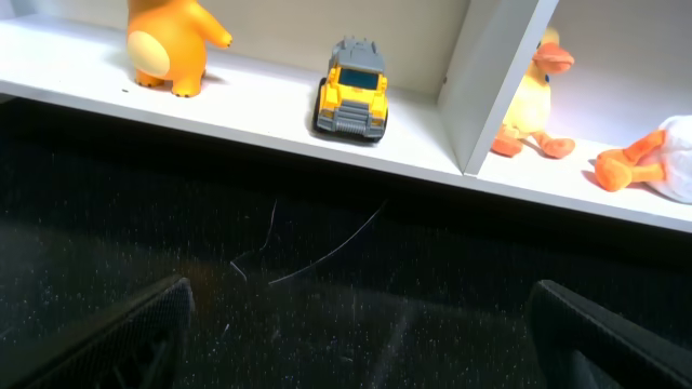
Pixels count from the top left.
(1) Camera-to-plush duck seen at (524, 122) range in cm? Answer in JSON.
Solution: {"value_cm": 35.4}
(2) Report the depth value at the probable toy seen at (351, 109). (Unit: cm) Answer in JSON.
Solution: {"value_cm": 28.5}
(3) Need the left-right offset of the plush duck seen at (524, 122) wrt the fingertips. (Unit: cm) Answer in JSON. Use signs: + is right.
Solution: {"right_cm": 17.1}
